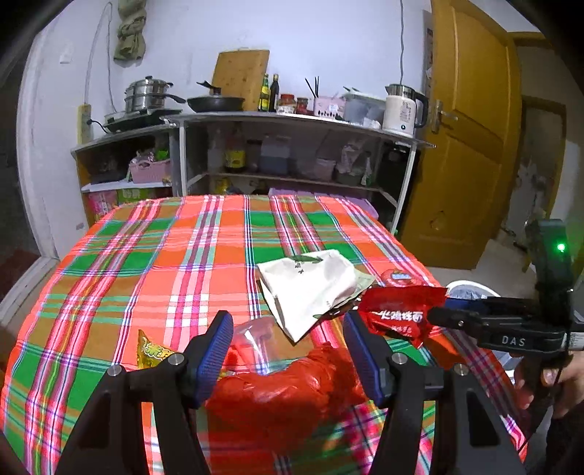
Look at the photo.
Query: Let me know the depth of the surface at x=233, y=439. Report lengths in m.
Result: I'd estimate 0.112 m.
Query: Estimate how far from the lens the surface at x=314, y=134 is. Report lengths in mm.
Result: That's 1174 mm.
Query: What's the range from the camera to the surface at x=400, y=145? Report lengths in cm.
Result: The surface at x=400, y=145 sits about 113.6 cm away.
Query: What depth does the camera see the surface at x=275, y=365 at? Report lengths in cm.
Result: About 17.0 cm.
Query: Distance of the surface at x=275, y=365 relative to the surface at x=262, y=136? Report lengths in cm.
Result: Somewhere around 119.6 cm.
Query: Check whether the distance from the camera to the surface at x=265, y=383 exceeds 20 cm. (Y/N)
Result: N
